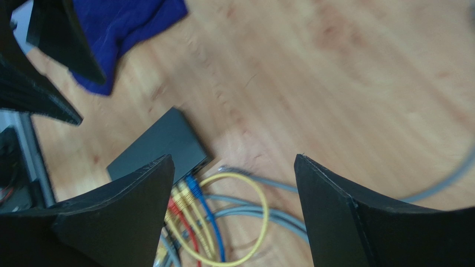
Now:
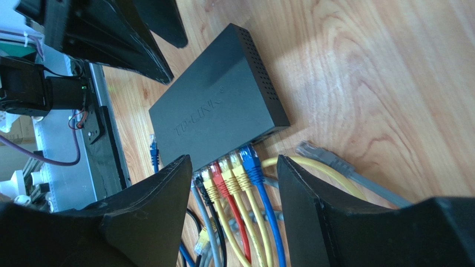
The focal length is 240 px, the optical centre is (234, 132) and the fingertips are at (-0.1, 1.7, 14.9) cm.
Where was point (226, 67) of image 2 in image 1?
[172, 130]
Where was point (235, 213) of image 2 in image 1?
[185, 224]
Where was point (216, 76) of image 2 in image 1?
[165, 136]
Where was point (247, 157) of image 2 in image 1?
[190, 181]
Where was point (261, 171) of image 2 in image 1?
[200, 189]
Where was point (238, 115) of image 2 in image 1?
[182, 156]
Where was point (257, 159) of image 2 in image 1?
[196, 182]
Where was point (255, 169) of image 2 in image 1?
[197, 187]
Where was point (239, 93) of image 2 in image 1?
[182, 143]
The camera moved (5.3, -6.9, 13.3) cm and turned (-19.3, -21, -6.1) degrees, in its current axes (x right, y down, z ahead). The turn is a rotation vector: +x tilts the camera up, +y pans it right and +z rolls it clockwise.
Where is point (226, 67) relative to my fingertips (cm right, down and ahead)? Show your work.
Same point in image 1: (172, 130)
Lens distortion: small
Without the rotation = (172, 130) rotated by (19.3, 21, 6.1) degrees = (266, 44)
Shift in x = 266 - 226 = 40 px
Pixels from centre = 266 - 234 = 32 px
Depth = (focal length * move right - pixels from centre * move ahead) / shift = (240 * 5.3 - 32 * 13.3) / 40 = (1272 - 425.6) / 40 = 846.4 / 40 = 21.2 cm
Right of the camera = (x - centre x) * depth / focal length = (226 - 234) * 21.2 / 240 = -0.7 cm
Down from the camera = (y - centre y) * depth / focal length = (67 - 132) * 21.2 / 240 = -5.7 cm
Offset = (right, down, depth) - fingertips = (-0.7, -5.7, 21.2) - (-0.1, 1.7, 14.9) = (-0.6, -7.4, 6.3) cm
Between the fingers? no
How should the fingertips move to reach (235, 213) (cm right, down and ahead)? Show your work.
Same point in image 1: (185, 224)
Lens distortion: small
Without the rotation = (185, 224) rotated by (19.3, 21, 6.1) degrees = (270, 137)
Shift in y = 137 - 213 = -76 px
Pixels from centre = 137 - 132 = 5 px
Depth = (focal length * move down - pixels from centre * move ahead) / shift = (240 * (-6.9) - 5 * 13.3) / (-76) = (-1656 - 66.5) / (-76) = -1722.5 / (-76) = 22.7 cm
Right of the camera = (x - centre x) * depth / focal length = (235 - 234) * 22.7 / 240 = 0.1 cm
Down from the camera = (y - centre y) * depth / focal length = (213 - 132) * 22.7 / 240 = 7.7 cm
Offset = (right, down, depth) - fingertips = (0.1, 7.7, 22.7) - (-0.1, 1.7, 14.9) = (0.2, 6.0, 7.8) cm
Between the fingers? no
